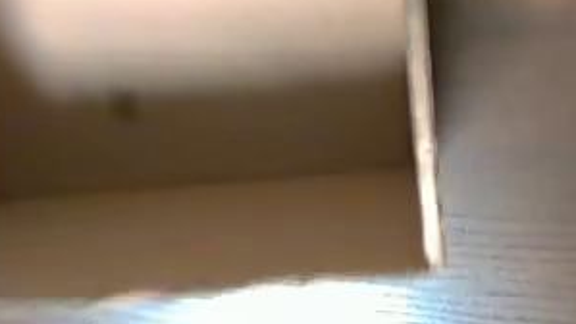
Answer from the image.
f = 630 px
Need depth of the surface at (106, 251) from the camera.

~21.8 centimetres

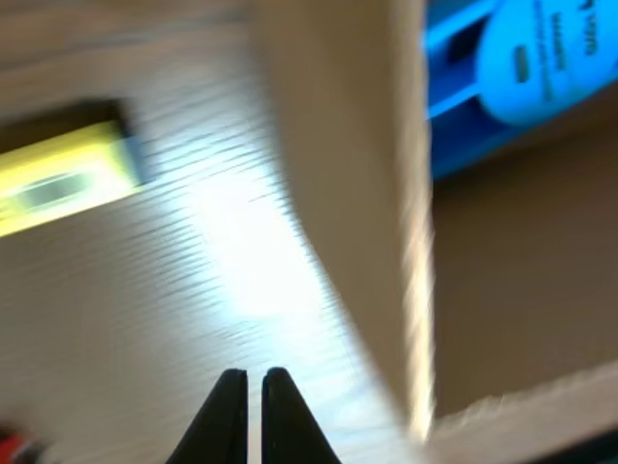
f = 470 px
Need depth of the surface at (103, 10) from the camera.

~13.3 centimetres

